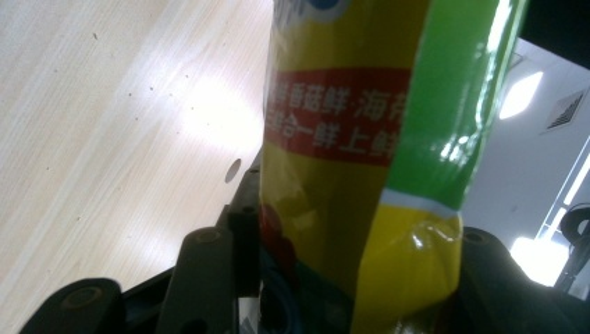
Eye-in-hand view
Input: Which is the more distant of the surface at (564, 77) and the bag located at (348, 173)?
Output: the surface at (564, 77)
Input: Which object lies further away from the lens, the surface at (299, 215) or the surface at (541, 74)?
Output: the surface at (541, 74)
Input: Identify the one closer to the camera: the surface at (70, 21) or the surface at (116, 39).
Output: the surface at (70, 21)
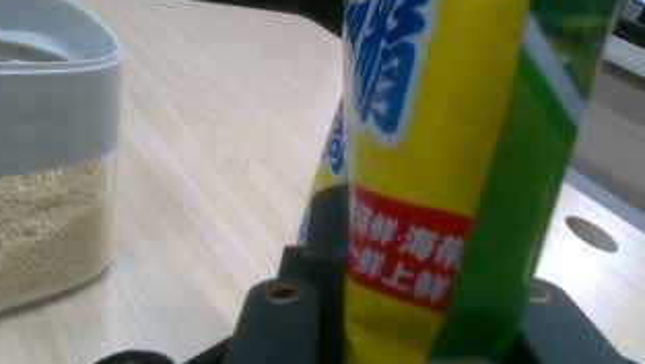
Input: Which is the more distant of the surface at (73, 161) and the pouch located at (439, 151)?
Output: the surface at (73, 161)
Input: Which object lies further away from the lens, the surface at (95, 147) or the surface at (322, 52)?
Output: the surface at (322, 52)
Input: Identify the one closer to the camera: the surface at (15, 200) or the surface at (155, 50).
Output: the surface at (15, 200)
